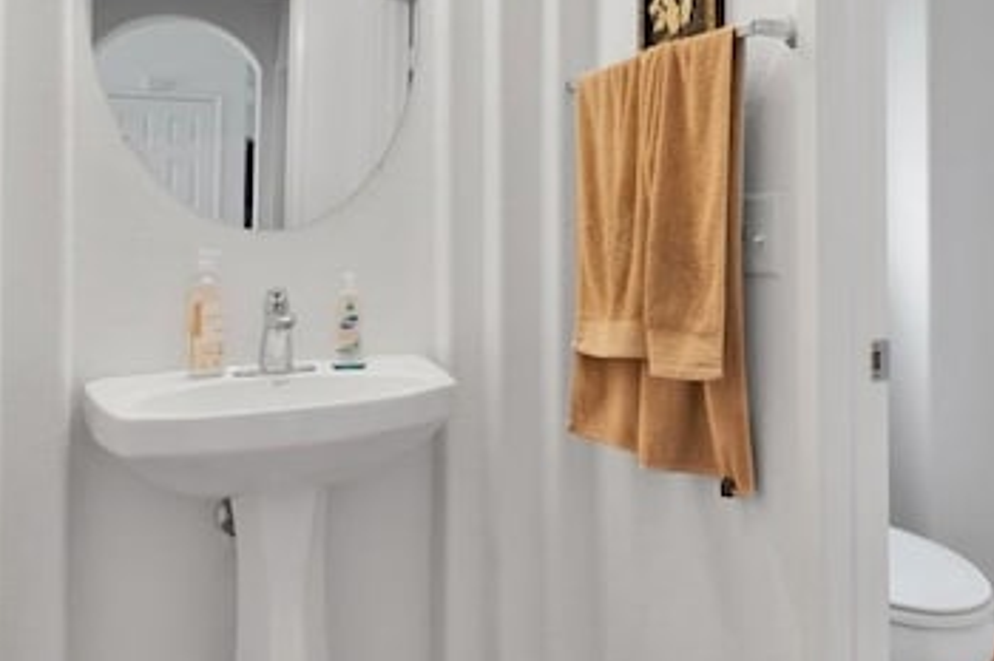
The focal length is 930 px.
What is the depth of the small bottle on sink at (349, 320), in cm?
187.4
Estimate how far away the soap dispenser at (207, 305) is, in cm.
175.2
